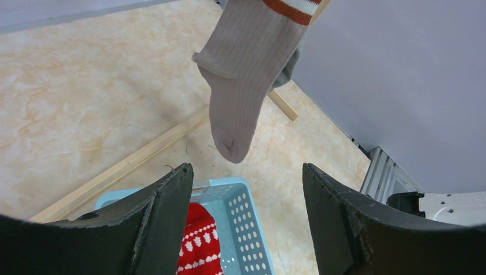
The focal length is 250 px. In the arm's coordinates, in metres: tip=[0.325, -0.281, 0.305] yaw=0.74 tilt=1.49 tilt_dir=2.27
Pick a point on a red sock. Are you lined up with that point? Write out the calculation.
Red sock: pixel (198, 246)
Going straight down, the gripper lands at: (166, 252)
Offset right in the image ≈ 0.040 m
Offset up in the image ≈ 0.005 m
Image right, in the arm's axes = (cos(yaw), sin(yaw)) = (cos(0.74), sin(0.74)) = (0.738, 0.674)
Image up, in the arm's axes = (-sin(yaw), cos(yaw)) = (-0.674, 0.738)
Move = offset right × image right + offset up × image up = 0.040 × (0.738, 0.674) + 0.005 × (-0.674, 0.738) = (0.026, 0.031) m
Goal = tip + move = (0.325, -0.281) + (0.026, 0.031) = (0.351, -0.250) m
Length of the move = √(0.026² + 0.031²) = 0.040 m
Lined up (within 0.02 m)? 0.040 ≥ 0.02, so no
